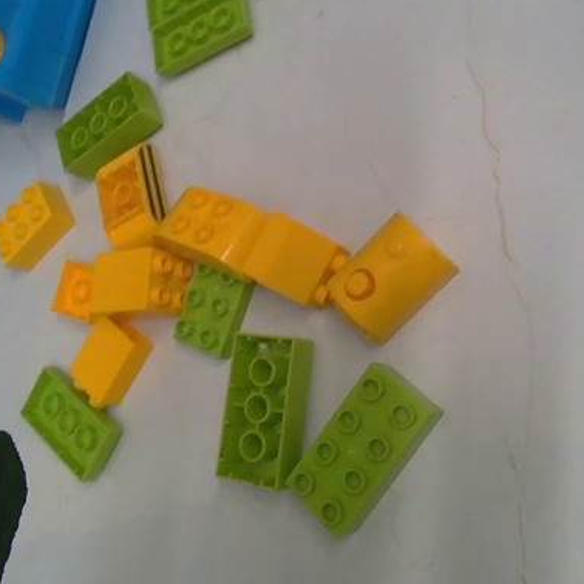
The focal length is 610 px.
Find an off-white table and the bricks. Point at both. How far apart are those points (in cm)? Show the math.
Off-white table: at (552, 99), depth ≈ 25.6 cm
Bricks: at (260, 408), depth ≈ 26.9 cm
Offset in the image plane ≈ 18.3 cm
Depth offset = 26.9 - 25.6 = 1.3 cm
Straight-line distance = √(offset in the image plane² + depth offset²) = √(18.3² + 1.3²) = 18.3 cm
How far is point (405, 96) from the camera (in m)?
0.289
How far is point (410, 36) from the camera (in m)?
0.296
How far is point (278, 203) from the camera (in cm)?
30.8
